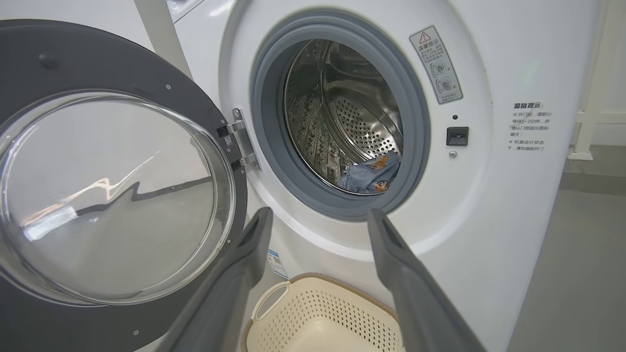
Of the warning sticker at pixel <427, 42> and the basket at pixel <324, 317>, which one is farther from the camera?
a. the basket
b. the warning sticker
a
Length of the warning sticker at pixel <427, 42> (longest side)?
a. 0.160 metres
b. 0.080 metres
b
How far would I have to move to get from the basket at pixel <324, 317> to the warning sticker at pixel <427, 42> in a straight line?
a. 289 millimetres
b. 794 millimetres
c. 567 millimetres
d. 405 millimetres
c
